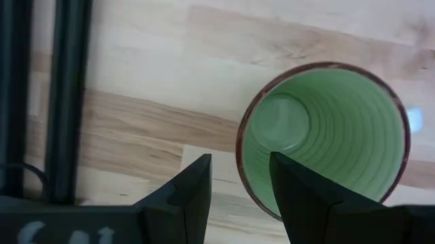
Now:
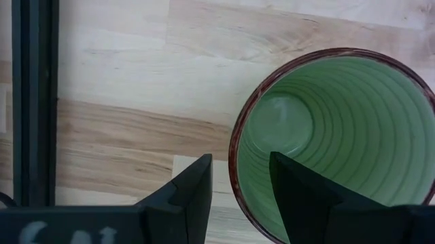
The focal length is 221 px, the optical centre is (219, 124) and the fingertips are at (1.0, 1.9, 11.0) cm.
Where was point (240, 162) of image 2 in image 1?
[245, 154]
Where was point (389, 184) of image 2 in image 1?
[366, 175]
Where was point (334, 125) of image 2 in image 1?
[327, 126]
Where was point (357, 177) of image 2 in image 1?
[341, 171]
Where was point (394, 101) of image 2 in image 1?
[373, 107]
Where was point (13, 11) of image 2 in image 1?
[57, 10]
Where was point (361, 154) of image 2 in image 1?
[347, 151]
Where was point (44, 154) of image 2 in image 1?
[71, 137]
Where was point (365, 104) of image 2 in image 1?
[352, 109]
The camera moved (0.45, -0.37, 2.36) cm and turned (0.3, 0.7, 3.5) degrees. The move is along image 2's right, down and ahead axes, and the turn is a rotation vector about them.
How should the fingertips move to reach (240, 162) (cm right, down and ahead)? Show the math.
Same point in image 1: (245, 154)
Lens distortion: small
Without the rotation = (245, 154) rotated by (-0.3, -0.7, -3.5) degrees = (244, 154)
Disparity in y = 154 - 162 = -8 px, too small to triangulate
Estimated depth ~ 11.1 cm
Right of the camera = (x - centre x) * depth / focal length = (240 - 219) * 11.1 / 221 = 1.1 cm
Down from the camera = (y - centre y) * depth / focal length = (162 - 124) * 11.1 / 221 = 1.9 cm
Offset = (right, down, depth) - fingertips = (1.1, 1.9, 11.1) - (1.0, 1.9, 11.0) = (0.1, 0.0, 0.1) cm
Between the fingers? yes
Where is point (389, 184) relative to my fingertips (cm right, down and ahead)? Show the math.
Same point in image 1: (366, 175)
Lens distortion: small
Without the rotation = (366, 175) rotated by (-0.3, -0.7, -3.5) degrees = (365, 167)
Disparity in x = 365 - 389 = -24 px
Pixels from centre = 365 - 219 = 146 px
Depth = (focal length * move right - pixels from centre * move ahead) / disparity = (221 * 0.45 - 146 * 2.36) / (-24) = (99.45 - 344.56) / (-24) = -245.11 / (-24) = 10.2 cm
Right of the camera = (x - centre x) * depth / focal length = (389 - 219) * 10.2 / 221 = 7.8 cm
Down from the camera = (y - centre y) * depth / focal length = (184 - 124) * 10.2 / 221 = 2.8 cm
Offset = (right, down, depth) - fingertips = (7.8, 2.8, 10.2) - (1.0, 1.9, 11.0) = (6.8, 0.9, -0.8) cm
Between the fingers? no
